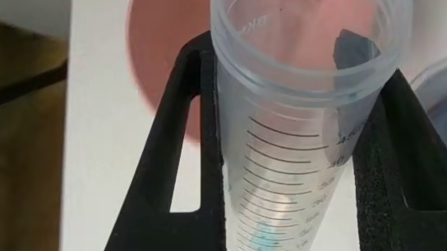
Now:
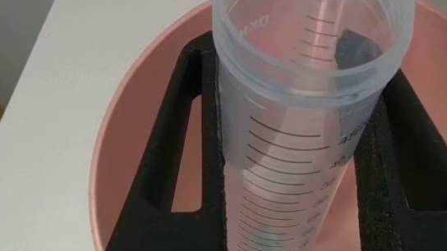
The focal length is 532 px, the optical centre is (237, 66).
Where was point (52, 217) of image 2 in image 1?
[121, 101]
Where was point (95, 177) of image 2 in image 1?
[128, 65]
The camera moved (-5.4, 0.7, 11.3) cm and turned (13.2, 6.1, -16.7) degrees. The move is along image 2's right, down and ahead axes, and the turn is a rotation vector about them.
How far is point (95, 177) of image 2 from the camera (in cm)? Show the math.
Match in image 1: (128, 65)
Lens distortion: small
Corrected for the turn = (128, 65) rotated by (-13.2, -6.1, 16.7) degrees = (52, 148)
Disparity in x = 52 - 95 = -43 px
Pixels from centre = 52 - 237 = -185 px
Depth = (focal length * move right - pixels from centre * move ahead) / disparity = (532 * (-5.4) - (-185) * 11.3) / (-43) = (-2872.8 - (-2090.5)) / (-43) = -782.3 / (-43) = 18.2 cm
